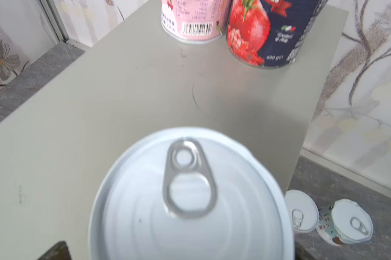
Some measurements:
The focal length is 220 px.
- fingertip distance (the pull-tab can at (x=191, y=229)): 0.9 in
